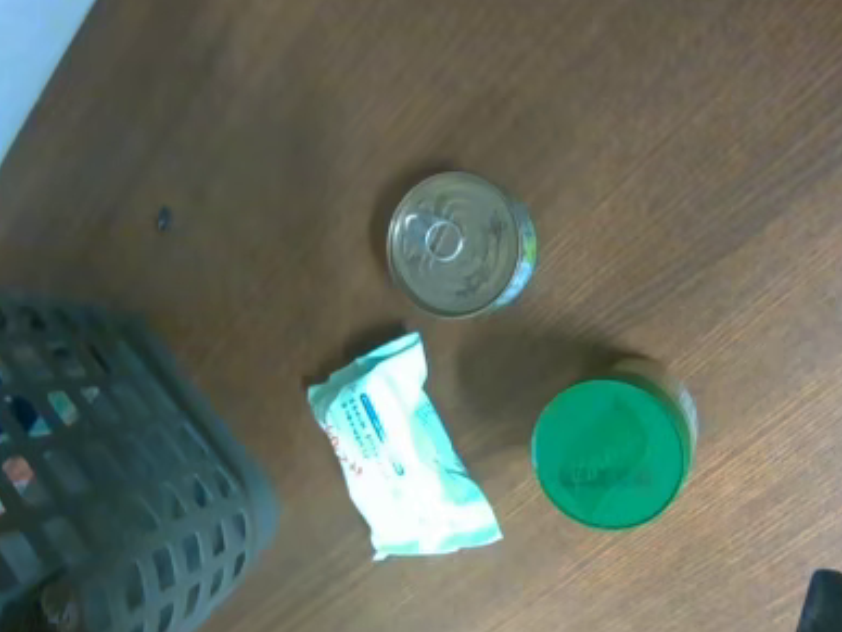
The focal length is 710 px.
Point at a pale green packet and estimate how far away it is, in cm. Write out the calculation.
Position in the image: (413, 489)
Edge pixels: (360, 359), (440, 551)
Size in pixels = √((440 − 360)² + (551 − 359)²) = 208 px
Real size ≈ 11.6 cm
Depth = focal length × real size ÷ size in pixels = 710 × 11.6 ÷ 208 = 39.6 cm
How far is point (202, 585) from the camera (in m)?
0.39
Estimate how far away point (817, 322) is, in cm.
33.6
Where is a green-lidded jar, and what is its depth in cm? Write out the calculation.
Position in the image: (615, 435)
Edge pixels: (586, 381), (653, 515)
Size in pixels = √((653 − 586)² + (515 − 381)²) = 150 px
Real size ≈ 6.2 cm
Depth = focal length × real size ÷ size in pixels = 710 × 6.2 ÷ 150 = 29.3 cm
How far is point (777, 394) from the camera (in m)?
0.35
